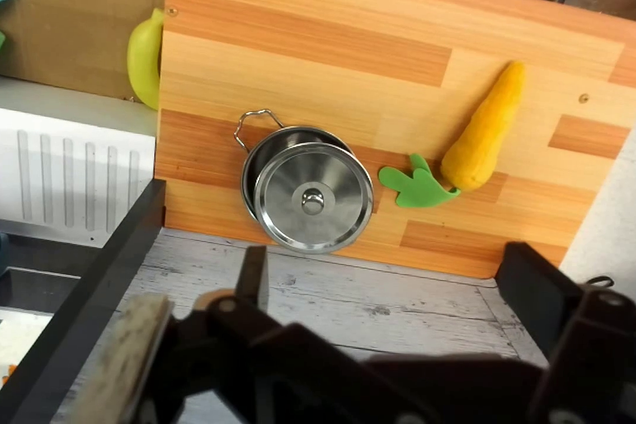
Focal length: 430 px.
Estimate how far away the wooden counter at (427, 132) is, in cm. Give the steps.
Real size ≈ 39.1 cm
Edges: (158, 113), (621, 147)
Size in the image = √((621 − 158)² + (147 − 113)²) = 464 px
Depth = focal length × real size / size in the image = 430 × 39.1 / 464 = 36.2 cm
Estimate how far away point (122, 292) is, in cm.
30.4
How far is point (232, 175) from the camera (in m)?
0.375
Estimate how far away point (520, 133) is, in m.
0.365
